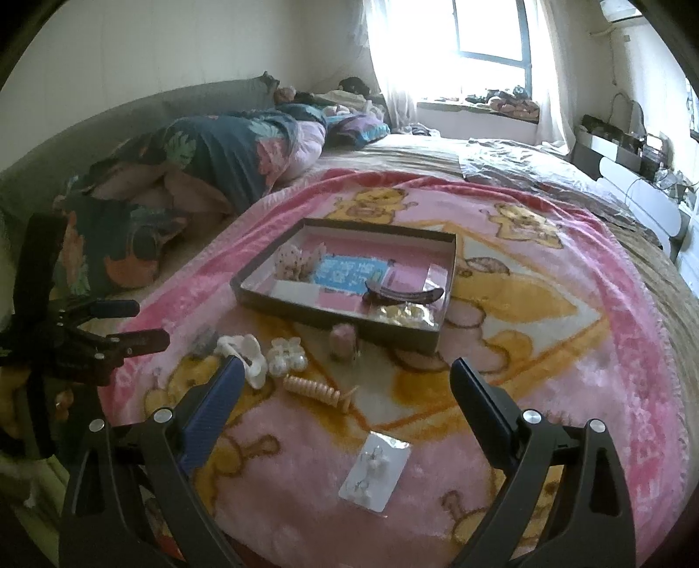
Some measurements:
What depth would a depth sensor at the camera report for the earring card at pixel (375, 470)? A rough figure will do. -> 18 cm
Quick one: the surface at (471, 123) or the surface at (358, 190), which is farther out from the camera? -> The surface at (471, 123)
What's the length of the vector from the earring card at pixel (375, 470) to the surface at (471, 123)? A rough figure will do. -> 297 cm
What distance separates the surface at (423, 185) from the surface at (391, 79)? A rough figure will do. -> 228 cm
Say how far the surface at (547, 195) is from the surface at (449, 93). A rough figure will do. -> 245 cm
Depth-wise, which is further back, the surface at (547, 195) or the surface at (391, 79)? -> The surface at (391, 79)
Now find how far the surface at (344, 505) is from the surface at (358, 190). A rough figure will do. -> 72 cm
